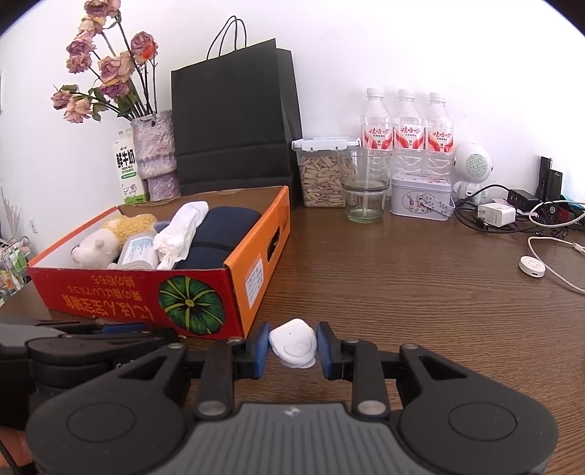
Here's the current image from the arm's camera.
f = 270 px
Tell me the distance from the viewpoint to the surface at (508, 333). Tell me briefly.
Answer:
In this image, the depth of the surface at (508, 333) is roughly 175 mm.
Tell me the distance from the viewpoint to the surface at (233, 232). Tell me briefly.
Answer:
In this image, the depth of the surface at (233, 232) is roughly 256 mm.
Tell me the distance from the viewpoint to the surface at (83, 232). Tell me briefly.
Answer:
In this image, the depth of the surface at (83, 232) is roughly 339 mm.
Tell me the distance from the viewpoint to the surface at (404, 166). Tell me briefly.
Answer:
In this image, the depth of the surface at (404, 166) is roughly 460 mm.
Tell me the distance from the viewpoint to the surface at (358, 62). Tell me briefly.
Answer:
In this image, the depth of the surface at (358, 62) is roughly 420 mm.
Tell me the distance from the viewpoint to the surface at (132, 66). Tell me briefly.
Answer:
In this image, the depth of the surface at (132, 66) is roughly 366 mm.
